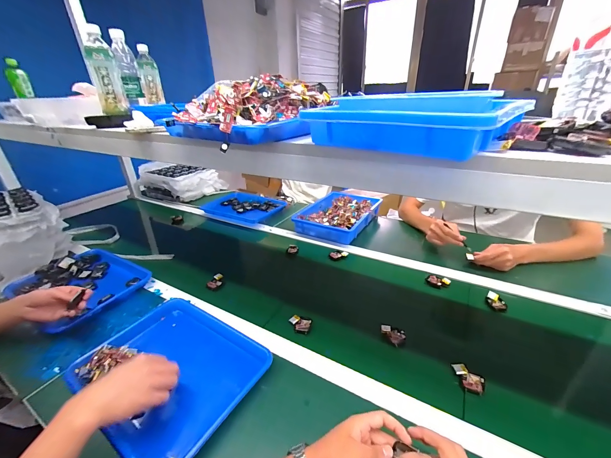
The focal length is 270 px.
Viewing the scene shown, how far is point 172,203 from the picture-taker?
4.344 feet

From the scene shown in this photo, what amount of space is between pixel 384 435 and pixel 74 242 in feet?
3.642

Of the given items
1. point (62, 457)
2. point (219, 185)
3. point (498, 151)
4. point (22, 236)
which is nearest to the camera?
point (498, 151)

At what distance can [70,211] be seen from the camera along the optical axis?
1.630 meters

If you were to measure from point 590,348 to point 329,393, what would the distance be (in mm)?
667

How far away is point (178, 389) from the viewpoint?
55.3cm

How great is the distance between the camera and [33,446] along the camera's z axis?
0.336 m

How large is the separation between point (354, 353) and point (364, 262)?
0.319 metres

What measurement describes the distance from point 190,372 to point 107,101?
0.671 m

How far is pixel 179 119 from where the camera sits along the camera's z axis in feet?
1.233

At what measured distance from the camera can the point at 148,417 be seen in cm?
48.5

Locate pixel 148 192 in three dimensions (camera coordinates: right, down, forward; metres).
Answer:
(-0.799, -0.185, 1.393)

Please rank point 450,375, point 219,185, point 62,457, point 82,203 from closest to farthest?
point 62,457 → point 450,375 → point 219,185 → point 82,203

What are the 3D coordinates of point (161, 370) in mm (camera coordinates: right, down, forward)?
(-226, 223, 429)

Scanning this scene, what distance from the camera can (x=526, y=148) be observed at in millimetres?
288

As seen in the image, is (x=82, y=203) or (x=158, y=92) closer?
(x=158, y=92)

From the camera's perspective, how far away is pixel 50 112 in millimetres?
711

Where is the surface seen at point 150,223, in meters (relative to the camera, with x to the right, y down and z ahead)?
(-0.825, -0.028, 1.456)

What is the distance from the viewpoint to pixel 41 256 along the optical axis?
0.834m

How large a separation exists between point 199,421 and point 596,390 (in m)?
0.878

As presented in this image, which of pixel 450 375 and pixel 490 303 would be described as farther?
pixel 490 303

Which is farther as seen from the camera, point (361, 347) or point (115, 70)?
point (115, 70)

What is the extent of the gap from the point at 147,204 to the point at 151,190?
0.263ft
